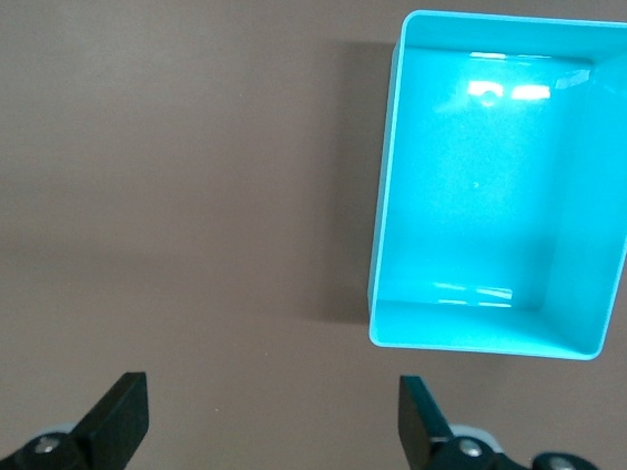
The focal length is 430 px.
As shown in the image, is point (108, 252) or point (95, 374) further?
point (95, 374)

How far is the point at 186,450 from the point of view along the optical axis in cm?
59.8

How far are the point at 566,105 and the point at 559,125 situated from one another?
0.073 ft

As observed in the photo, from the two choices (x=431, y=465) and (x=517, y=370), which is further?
(x=517, y=370)

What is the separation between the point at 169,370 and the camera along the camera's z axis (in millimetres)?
567

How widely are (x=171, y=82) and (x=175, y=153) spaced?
7.9 centimetres

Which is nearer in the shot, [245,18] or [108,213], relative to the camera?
[245,18]

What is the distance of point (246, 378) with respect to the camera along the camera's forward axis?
1.866 ft

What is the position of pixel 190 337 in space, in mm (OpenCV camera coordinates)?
(-160, 133, 555)

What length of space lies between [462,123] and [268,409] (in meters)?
0.439

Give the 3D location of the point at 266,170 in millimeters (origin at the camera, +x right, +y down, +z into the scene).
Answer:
(-55, -76, 501)

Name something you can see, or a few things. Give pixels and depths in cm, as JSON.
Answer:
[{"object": "bin", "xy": [386, 182], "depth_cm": 41.0}]

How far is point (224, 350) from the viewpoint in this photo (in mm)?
559

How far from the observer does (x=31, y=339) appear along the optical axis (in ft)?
1.828

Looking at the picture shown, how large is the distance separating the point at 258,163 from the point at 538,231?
343mm

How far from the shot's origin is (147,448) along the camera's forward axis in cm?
59.8

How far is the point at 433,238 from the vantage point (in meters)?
0.519

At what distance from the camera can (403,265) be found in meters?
0.529
